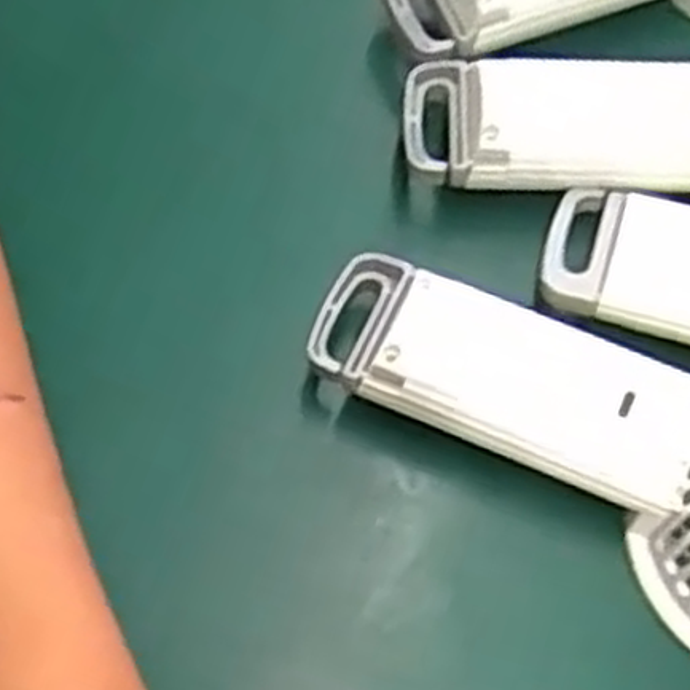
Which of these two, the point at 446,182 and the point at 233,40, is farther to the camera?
the point at 233,40

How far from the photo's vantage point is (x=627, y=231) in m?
0.334

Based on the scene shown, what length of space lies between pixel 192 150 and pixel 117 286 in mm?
114

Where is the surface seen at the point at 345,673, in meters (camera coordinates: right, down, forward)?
(0.000, 0.086, 0.289)

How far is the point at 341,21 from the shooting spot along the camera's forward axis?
52.6 cm

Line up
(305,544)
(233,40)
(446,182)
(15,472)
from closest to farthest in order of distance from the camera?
(15,472) → (305,544) → (446,182) → (233,40)

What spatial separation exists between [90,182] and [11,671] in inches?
19.14

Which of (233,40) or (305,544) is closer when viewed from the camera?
(305,544)

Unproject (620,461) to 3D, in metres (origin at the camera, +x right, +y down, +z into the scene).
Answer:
(0.071, 0.030, 0.287)

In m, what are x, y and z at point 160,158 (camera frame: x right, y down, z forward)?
(-0.105, -0.105, 0.658)

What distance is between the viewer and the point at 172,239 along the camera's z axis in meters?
0.673

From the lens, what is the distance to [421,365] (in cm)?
29.8

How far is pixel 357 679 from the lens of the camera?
0.944 ft

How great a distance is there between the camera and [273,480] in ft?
1.064

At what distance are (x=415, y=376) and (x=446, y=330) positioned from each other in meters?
0.018

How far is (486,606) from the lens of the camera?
0.985 ft

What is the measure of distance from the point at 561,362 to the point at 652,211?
0.207 ft

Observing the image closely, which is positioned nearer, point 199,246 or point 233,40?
point 233,40

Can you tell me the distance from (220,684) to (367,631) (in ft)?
0.135

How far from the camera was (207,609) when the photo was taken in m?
0.302

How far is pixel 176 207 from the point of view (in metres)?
0.669

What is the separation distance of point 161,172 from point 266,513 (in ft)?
1.246

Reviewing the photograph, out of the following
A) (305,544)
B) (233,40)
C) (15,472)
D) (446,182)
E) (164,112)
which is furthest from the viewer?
(164,112)
